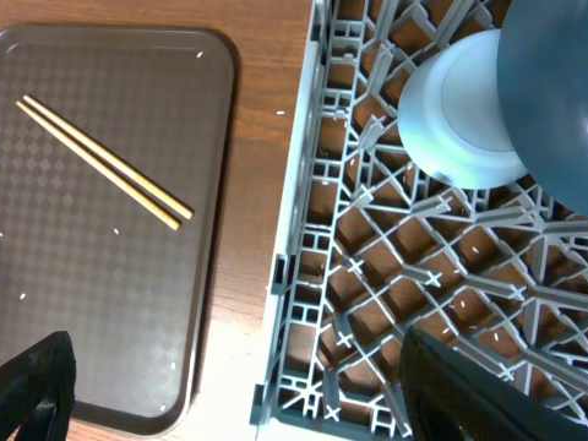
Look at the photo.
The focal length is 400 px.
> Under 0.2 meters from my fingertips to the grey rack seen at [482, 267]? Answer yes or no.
No.
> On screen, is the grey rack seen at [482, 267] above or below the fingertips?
Above.
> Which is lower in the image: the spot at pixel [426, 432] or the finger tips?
The spot at pixel [426, 432].
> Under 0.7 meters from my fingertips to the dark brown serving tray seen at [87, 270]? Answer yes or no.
Yes.
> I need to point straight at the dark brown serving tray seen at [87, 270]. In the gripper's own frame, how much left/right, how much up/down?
Left 0.163 meters and down 0.153 meters.
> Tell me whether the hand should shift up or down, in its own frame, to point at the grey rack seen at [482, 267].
Down.
